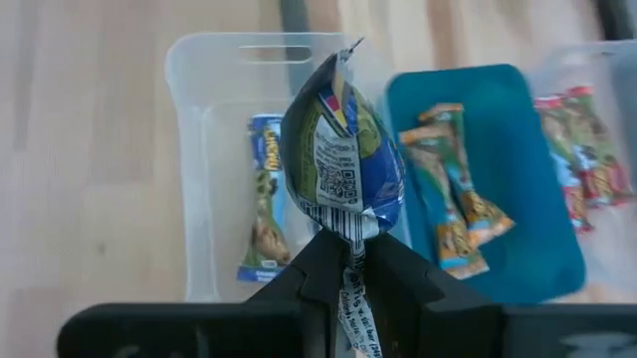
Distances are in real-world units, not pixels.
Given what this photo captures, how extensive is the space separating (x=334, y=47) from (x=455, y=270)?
0.237 meters

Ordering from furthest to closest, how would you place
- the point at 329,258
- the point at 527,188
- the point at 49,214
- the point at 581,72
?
the point at 581,72, the point at 527,188, the point at 49,214, the point at 329,258

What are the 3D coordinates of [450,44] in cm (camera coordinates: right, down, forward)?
(14.3, -14.8, 34.7)

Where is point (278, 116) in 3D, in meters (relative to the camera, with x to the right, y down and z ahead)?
(-0.034, -0.055, 0.279)

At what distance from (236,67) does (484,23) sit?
0.282 metres

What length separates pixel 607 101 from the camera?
1.203 feet

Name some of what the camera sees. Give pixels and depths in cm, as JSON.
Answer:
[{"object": "blue granola bar", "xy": [342, 149], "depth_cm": 8.8}]

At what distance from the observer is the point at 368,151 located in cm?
8.7

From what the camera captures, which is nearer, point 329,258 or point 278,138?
point 329,258

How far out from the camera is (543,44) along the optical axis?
370mm

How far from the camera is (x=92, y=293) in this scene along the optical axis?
0.789 ft

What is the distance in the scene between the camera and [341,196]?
89 mm

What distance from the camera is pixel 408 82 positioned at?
0.845 ft

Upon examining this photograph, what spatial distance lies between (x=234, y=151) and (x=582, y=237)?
35.3 cm

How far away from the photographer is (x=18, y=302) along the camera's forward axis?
0.229 meters

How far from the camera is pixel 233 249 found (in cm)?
25.9

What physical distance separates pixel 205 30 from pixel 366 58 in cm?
15.6

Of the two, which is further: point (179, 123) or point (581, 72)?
point (581, 72)
